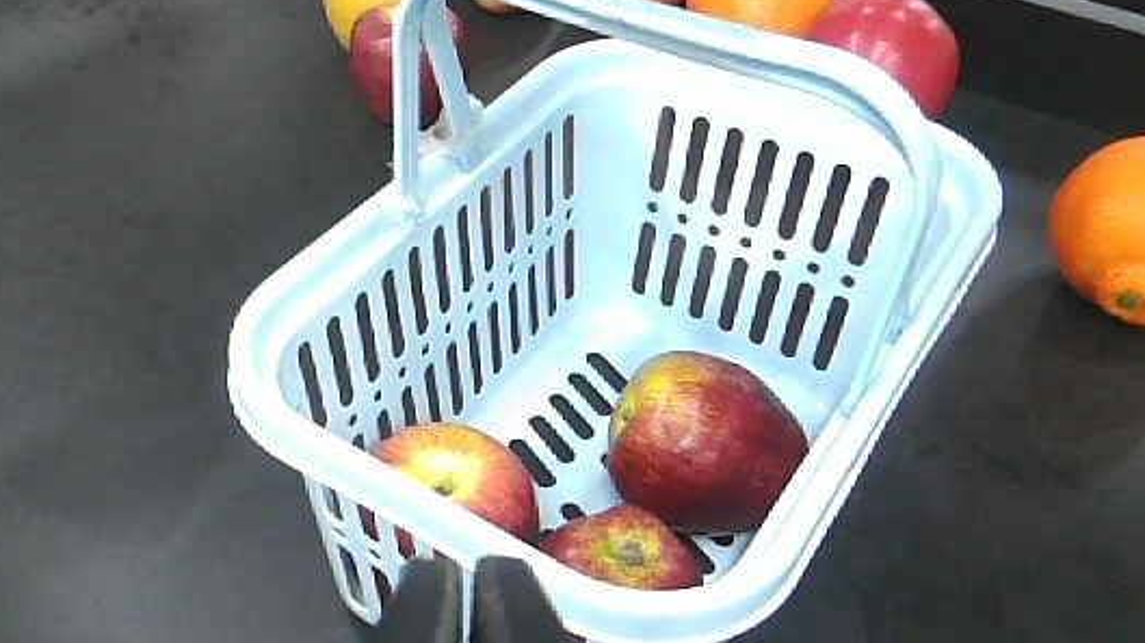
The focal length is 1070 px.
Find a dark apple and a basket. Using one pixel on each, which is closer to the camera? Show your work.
Dark apple: at (622, 544), depth ≈ 38.4 cm
Basket: at (693, 180), depth ≈ 52.4 cm
Compare the depths: 38.4 < 52.4
Closer: dark apple
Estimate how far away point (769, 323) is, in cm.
52.5
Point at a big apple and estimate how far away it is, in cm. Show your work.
Pixel: (462, 462)
Edge pixels: (402, 428), (535, 505)
Size in pixels = √((535 - 402)² + (505 - 428)²) = 154 px
Physical size ≈ 6.2 cm
Distance from the camera = focal length · physical size / size in pixels = 1070 · 6.2 / 154 = 43.1 cm
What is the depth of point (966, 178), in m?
0.420
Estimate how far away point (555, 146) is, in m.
0.488
